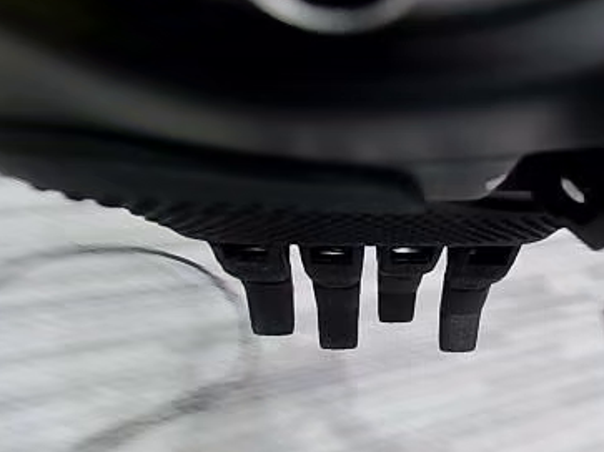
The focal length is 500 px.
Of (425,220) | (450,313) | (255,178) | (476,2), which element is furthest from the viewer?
(450,313)

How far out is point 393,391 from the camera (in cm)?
67.4

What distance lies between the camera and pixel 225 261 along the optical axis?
0.140 meters

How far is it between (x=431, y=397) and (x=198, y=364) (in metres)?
0.316

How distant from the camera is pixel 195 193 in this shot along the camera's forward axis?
0.074 meters

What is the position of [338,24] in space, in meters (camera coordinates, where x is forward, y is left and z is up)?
(0.049, -0.004, 0.018)

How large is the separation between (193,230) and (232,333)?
1.939 feet

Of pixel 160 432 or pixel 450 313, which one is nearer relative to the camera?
pixel 450 313

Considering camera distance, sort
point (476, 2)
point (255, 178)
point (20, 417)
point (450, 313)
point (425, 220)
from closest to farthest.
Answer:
point (476, 2) < point (255, 178) < point (425, 220) < point (450, 313) < point (20, 417)

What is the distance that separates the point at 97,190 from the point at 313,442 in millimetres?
629

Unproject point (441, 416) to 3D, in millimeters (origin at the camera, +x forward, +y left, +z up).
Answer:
(671, -195, -270)

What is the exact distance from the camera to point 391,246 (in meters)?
0.113

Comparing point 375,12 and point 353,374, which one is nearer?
point 375,12

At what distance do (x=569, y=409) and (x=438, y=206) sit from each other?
0.790 meters

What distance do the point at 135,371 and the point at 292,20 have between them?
64.4cm

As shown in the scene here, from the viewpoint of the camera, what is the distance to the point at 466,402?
68.4 centimetres

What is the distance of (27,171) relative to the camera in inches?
2.75

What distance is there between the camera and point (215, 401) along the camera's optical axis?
0.631m

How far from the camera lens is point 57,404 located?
1.992ft

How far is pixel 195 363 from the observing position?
64.6 centimetres

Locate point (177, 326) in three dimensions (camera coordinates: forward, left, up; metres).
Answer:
(0.663, 0.152, -0.127)

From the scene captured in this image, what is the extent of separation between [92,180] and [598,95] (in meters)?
0.060

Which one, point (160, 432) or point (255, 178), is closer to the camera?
point (255, 178)
